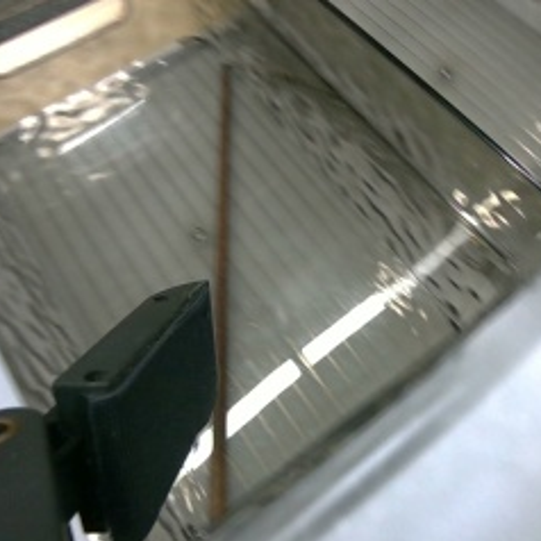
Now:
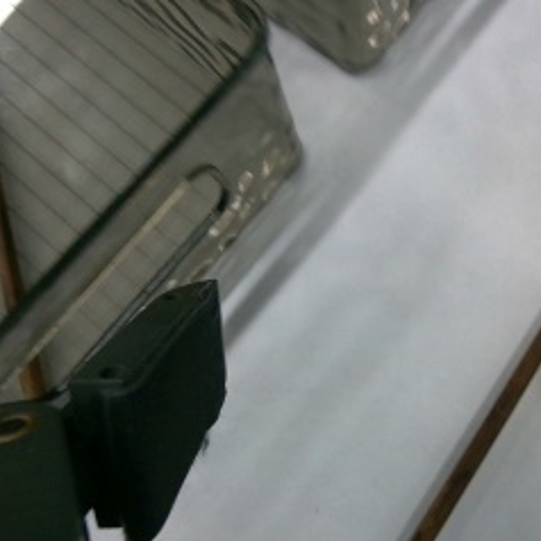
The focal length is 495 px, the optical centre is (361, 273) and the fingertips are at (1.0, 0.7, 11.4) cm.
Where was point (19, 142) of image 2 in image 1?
[245, 279]
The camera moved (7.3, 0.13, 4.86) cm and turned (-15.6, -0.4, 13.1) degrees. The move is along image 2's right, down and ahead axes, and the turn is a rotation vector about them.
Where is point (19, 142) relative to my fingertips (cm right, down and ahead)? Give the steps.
Same point in image 1: (245, 279)
Lens distortion: small
With the camera's turn undone = (245, 279) rotated by (15.6, 0.4, -13.1) degrees = (234, 170)
Disparity in x = 234 - 19 = 215 px
Pixels from centre = 234 - 361 = -127 px
Depth = (focal length × move right - pixels from centre × move ahead) / disparity = (495 × 7.3 - (-127) × 4.86) / 215 = (3613.5 - (-617.22)) / 215 = 4230.72 / 215 = 19.7 cm
Right of the camera ≈ -13.8 cm
Down from the camera ≈ -5.3 cm
From the fingertips = (right, down, depth) - fingertips = (-13.8, -5.3, 19.7) - (1.0, 0.7, 11.4) = (-14.8, -6.0, 8.3) cm
Would the fingertips close on that exact spot? no
